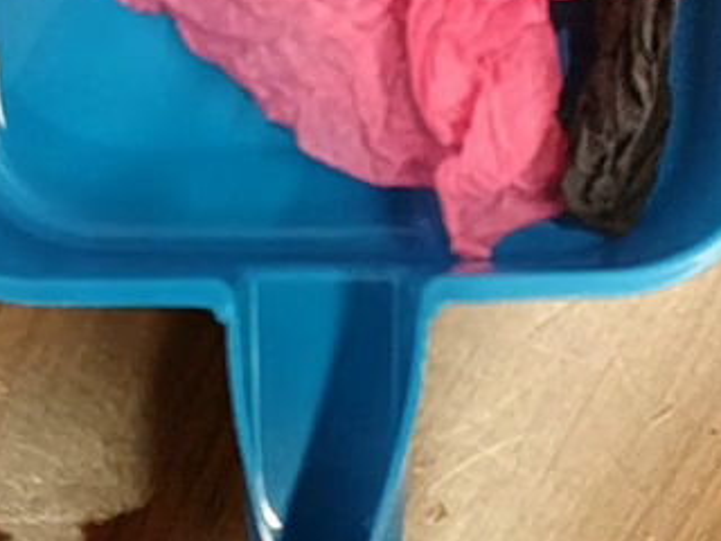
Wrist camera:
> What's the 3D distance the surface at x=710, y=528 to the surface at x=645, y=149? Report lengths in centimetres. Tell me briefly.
The real-world distance between the surface at x=710, y=528 and the surface at x=645, y=149 is approximately 7.6 centimetres.
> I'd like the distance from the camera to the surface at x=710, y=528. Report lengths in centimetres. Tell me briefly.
The surface at x=710, y=528 has a depth from the camera of 12.5 centimetres.
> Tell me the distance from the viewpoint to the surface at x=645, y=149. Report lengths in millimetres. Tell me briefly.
Measured from the camera, the surface at x=645, y=149 is 93 millimetres away.
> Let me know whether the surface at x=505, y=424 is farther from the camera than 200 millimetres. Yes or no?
No.
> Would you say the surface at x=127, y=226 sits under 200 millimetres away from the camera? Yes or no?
Yes.
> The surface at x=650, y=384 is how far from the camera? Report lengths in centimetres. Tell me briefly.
Relative to the camera, the surface at x=650, y=384 sits at a depth of 11.8 centimetres.
